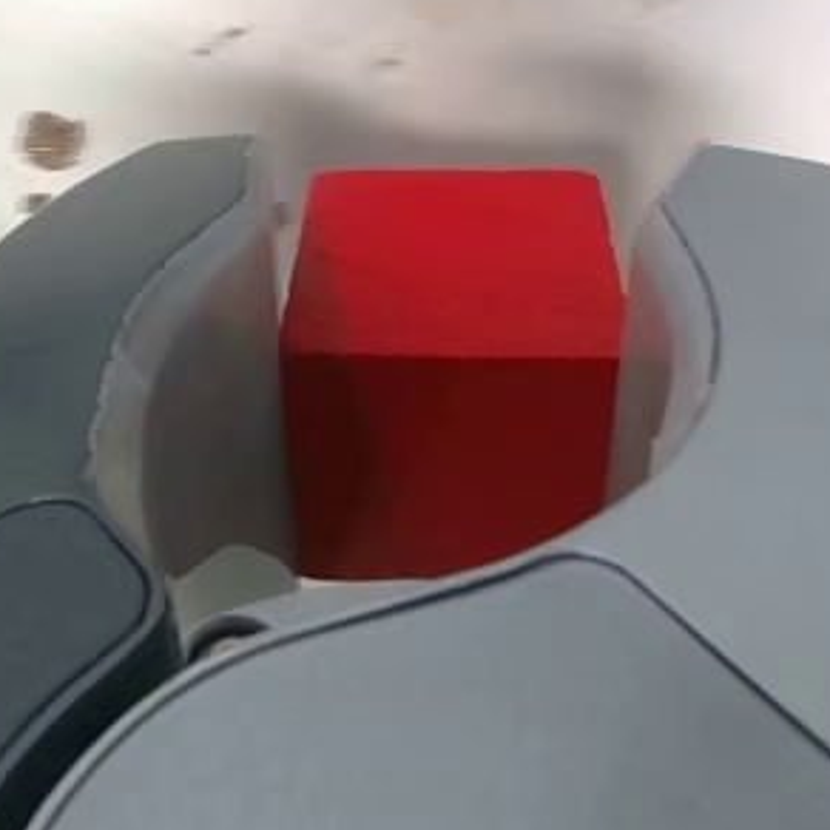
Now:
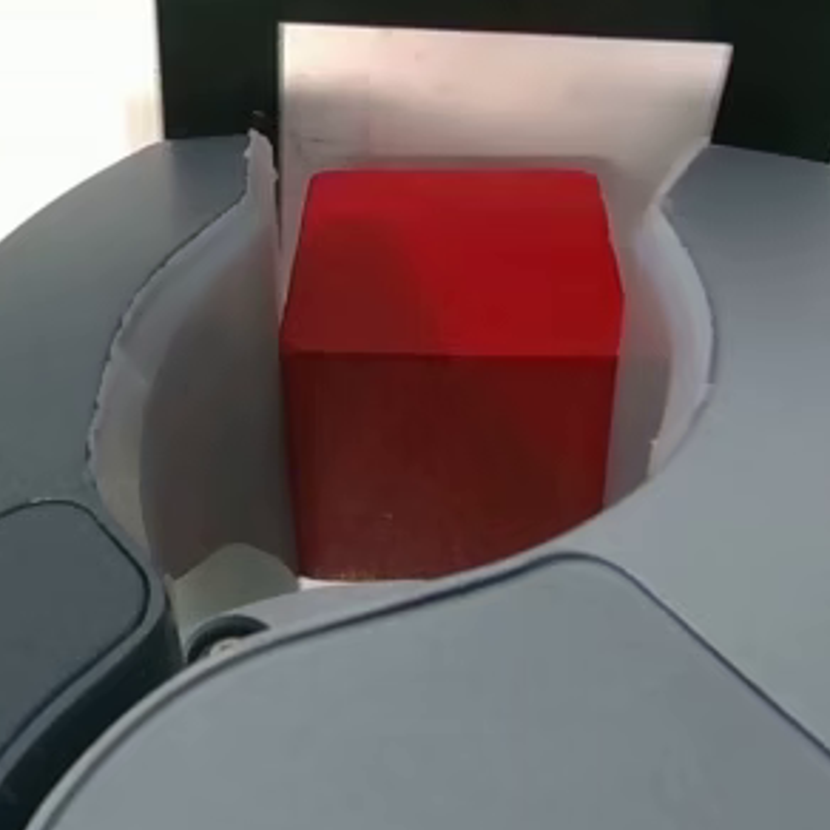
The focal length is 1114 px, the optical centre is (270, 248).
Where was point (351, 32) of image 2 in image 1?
moved
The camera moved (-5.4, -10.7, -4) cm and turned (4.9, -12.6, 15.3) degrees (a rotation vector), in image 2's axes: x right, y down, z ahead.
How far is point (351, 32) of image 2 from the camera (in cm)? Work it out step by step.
Same point in image 1: it moved, so can't triangulate
Estimated depth ≈ 15.5 cm
